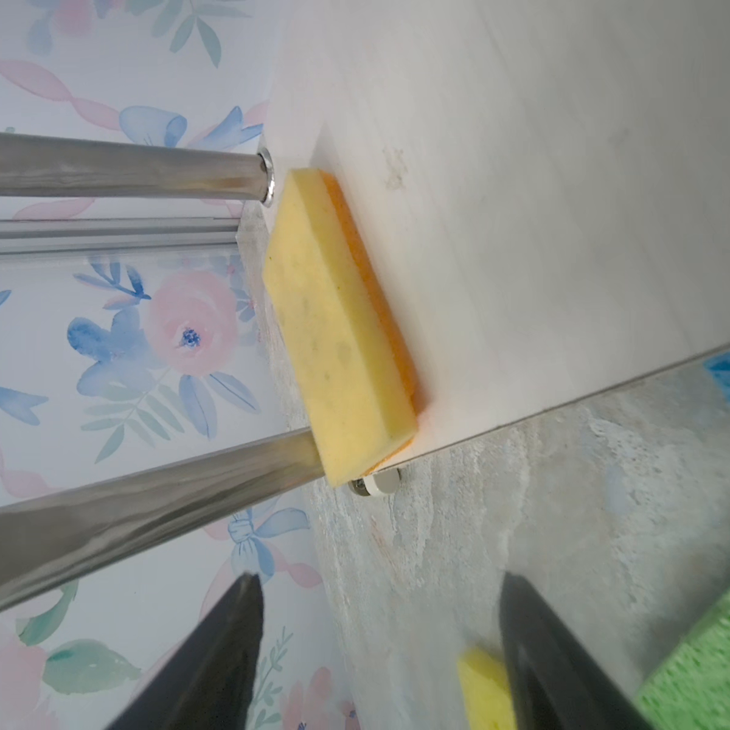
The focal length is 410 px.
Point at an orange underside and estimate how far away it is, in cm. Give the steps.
Position in the image: (375, 292)
Opposite edges: (327, 172), (422, 409)
Span in pixels = sqrt((422 - 327)**2 + (409 - 172)**2) = 255 px
Physical span ~ 10.5 cm
Distance from the camera = focal length * physical span / span in pixels = 410 * 10.5 / 255 = 16.9 cm
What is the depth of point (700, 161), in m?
0.072
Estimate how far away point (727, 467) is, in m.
0.131
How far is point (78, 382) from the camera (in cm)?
49.9
